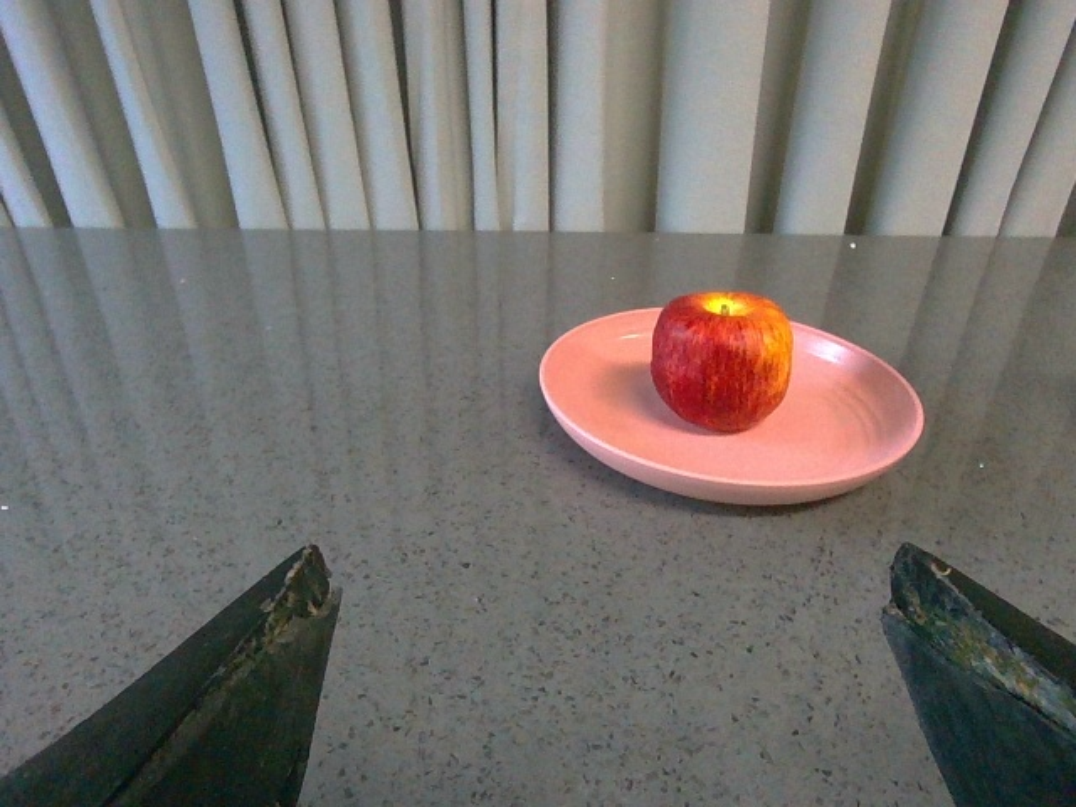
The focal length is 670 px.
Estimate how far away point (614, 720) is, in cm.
20.9
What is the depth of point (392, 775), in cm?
19.2
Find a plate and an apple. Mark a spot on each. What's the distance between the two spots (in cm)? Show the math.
Plate: at (839, 453), depth ≈ 33.1 cm
Apple: at (720, 357), depth ≈ 31.4 cm
Difference in the image plane ≈ 7.9 cm
Depth difference = 33.1 − 31.4 = 1.7 cm
Straight-line distance = √(difference in the image plane² + depth difference²) = √(7.9² + 1.7²) = 8.1 cm
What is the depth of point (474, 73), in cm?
63.5
